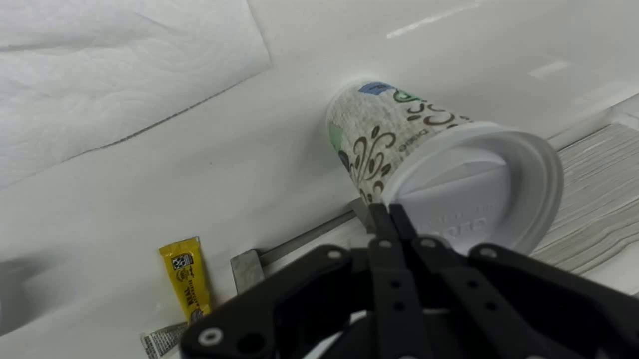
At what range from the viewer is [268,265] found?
0.310 meters

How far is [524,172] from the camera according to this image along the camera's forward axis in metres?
0.185

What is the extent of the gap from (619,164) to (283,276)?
0.389 meters

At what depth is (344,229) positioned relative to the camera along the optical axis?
323 millimetres

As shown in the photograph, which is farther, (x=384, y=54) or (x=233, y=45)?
(x=384, y=54)

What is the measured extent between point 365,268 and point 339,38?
173 millimetres

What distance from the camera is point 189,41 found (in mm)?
210

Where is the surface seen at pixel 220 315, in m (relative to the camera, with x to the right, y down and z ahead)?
(-0.025, 0.034, 0.093)

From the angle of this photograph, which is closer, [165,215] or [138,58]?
[138,58]

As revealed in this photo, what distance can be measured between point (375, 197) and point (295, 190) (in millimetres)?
124

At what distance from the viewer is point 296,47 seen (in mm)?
235

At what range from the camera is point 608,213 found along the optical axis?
31.9cm

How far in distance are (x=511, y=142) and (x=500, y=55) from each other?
163mm

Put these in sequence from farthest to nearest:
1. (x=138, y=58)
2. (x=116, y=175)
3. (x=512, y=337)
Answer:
(x=116, y=175)
(x=138, y=58)
(x=512, y=337)

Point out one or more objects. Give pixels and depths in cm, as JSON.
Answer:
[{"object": "white lid", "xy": [454, 199], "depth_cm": 18.4}]

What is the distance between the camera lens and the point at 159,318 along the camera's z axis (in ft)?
1.070

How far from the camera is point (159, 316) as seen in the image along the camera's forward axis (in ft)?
1.065

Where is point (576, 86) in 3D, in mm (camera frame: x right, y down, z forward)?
(245, -91, 351)
